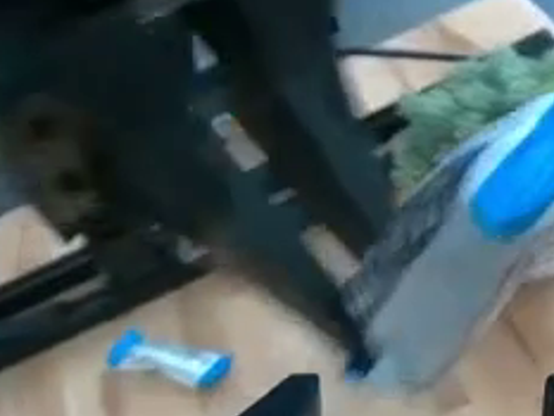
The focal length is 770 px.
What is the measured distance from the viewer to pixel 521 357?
472mm

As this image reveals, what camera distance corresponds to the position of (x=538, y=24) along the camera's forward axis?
2.269ft

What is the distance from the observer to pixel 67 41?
5.36 inches

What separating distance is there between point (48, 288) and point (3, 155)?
536mm

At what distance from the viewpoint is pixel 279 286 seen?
14.3 cm

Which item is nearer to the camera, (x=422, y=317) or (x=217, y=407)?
(x=422, y=317)

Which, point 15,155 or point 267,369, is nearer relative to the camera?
point 15,155

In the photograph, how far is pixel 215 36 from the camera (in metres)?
0.161

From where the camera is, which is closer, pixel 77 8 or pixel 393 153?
pixel 77 8

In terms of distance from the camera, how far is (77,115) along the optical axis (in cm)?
13.8

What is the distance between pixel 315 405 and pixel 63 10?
8.9cm

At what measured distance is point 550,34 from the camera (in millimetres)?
640

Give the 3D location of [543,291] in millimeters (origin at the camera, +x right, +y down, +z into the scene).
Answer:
(179, 55, 500)

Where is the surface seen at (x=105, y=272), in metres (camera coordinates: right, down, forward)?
(-0.133, 0.052, 0.636)

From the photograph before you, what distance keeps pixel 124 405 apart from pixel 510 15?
0.478 meters

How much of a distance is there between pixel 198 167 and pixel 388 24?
2249mm

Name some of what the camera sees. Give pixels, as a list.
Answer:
- held bar (507, 222)

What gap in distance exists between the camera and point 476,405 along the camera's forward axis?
46.1 centimetres
